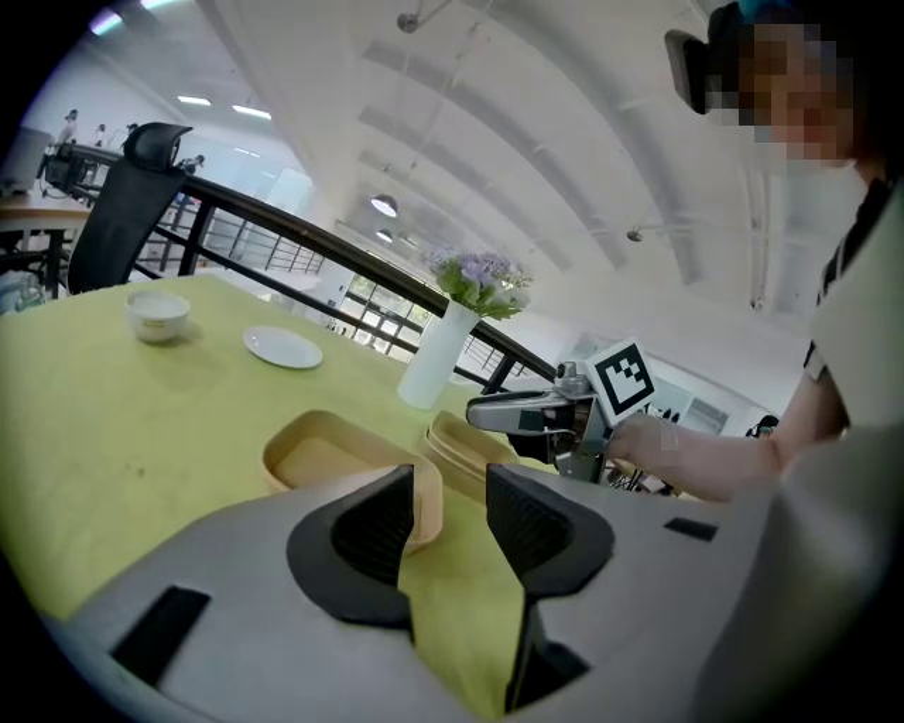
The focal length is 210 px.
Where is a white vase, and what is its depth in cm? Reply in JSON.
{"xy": [428, 373], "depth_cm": 43.8}
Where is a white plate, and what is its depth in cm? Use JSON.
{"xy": [280, 348], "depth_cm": 33.0}
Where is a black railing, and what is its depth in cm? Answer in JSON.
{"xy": [305, 239], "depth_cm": 55.3}
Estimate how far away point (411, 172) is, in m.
3.34
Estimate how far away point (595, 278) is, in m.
3.98
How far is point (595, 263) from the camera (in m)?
3.64
